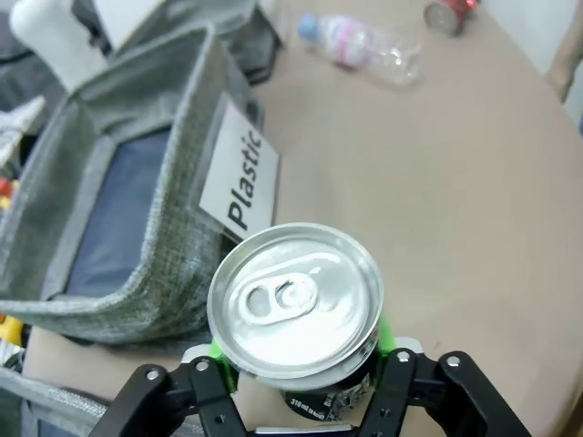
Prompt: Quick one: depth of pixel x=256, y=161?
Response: 0.277 metres or so.

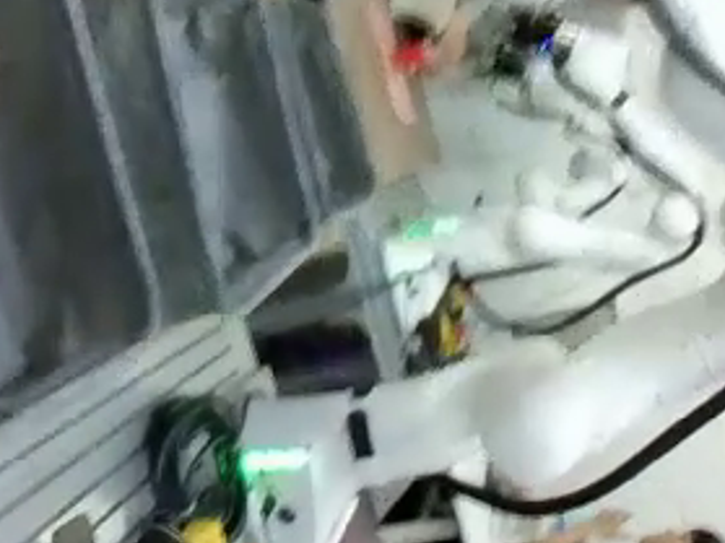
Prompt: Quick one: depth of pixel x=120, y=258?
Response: 0.464 metres or so.

